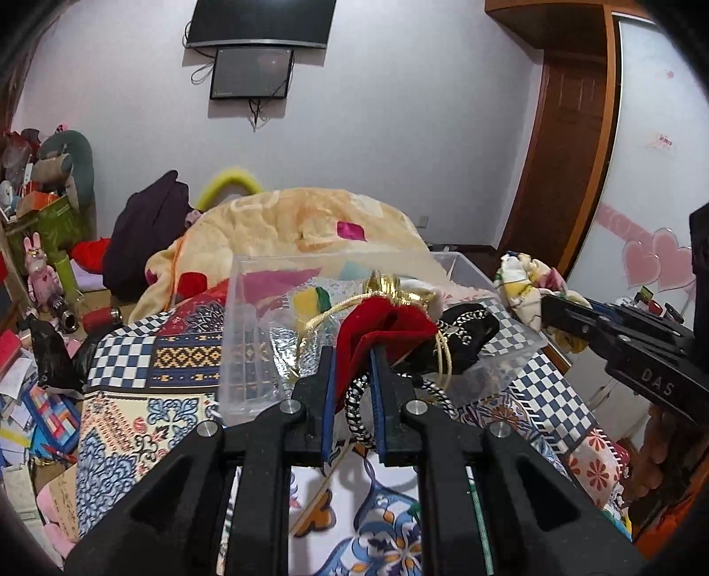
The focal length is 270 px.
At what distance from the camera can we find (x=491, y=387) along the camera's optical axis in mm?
213

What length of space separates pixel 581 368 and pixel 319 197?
1.029 metres

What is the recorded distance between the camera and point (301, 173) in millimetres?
1439

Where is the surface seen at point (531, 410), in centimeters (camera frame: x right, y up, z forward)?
(18.3, -12.9, 21.7)

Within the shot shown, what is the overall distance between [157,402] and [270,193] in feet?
2.340

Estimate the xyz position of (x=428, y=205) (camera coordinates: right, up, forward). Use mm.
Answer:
(530, 584, 1860)

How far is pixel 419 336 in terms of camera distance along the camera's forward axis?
0.130 m

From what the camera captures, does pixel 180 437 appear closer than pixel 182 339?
Yes

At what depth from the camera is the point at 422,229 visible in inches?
77.34

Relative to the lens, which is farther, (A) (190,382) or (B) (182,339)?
(B) (182,339)

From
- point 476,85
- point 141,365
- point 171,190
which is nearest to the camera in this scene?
point 141,365

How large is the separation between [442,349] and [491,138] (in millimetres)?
2175

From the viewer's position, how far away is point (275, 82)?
1.028 m

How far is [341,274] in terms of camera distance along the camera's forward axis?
28.1cm

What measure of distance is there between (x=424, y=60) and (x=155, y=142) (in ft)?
5.342

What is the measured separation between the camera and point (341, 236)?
73.3cm

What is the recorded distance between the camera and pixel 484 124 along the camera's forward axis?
1597 millimetres

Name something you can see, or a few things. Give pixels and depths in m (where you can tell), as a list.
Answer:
- clear plastic box (248, 336)
- floral cloth (527, 283): 0.146 m
- thin gold cord (443, 359)
- black-and-white braided band (354, 412)
- red velvet bow (380, 328)
- gold ribbon bow (390, 283)
